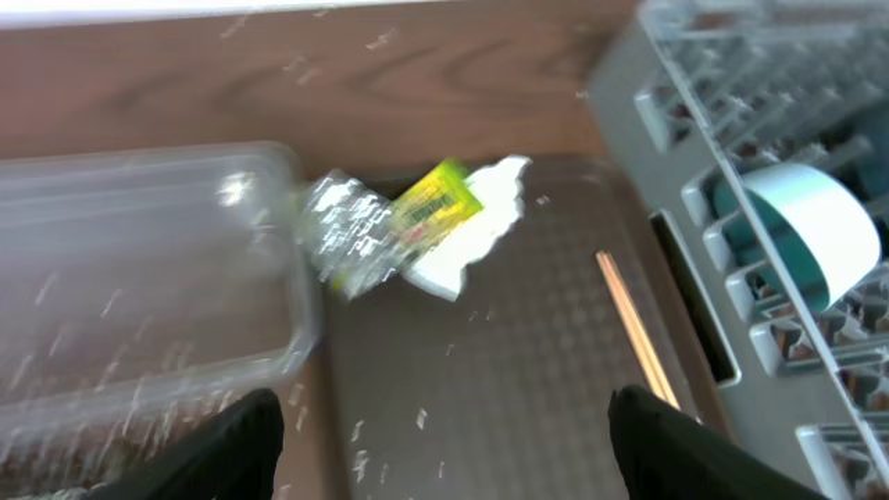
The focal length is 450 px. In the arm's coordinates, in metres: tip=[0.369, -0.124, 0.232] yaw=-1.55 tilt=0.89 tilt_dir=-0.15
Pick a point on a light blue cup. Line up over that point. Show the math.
Light blue cup: pixel (816, 220)
Spot straight below the gripper: (375, 437)
Error right in the picture ≈ 0.271 m
Error up in the picture ≈ 0.131 m
Picture right, in the arm's axes = (cos(yaw), sin(yaw)) = (cos(-1.55), sin(-1.55)) = (0.021, -1.000)
Picture up, in the arm's axes = (-sin(yaw), cos(yaw)) = (1.000, 0.021)
Move = error right · picture right + error up · picture up = 0.271 · (0.021, -1.000) + 0.131 · (1.000, 0.021) = (0.137, -0.268) m
New position = tip + move = (0.369, -0.124) + (0.137, -0.268) = (0.506, -0.392) m
Length of the move = √(0.137² + (-0.268)²) = 0.301 m
Lined up before moving (within 0.02 m)? 0.301 ≥ 0.02, so no
